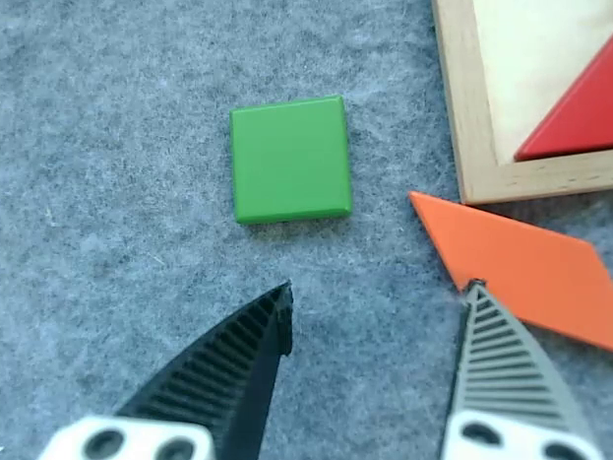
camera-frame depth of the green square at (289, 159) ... 0.129 metres.
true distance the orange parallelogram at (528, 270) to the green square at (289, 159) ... 0.071 metres.
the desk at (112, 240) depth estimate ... 0.144 metres.
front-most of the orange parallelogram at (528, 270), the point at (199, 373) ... The point at (199, 373).
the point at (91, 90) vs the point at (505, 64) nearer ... The point at (505, 64).
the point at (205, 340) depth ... 0.103 metres.
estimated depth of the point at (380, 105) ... 0.136 metres.
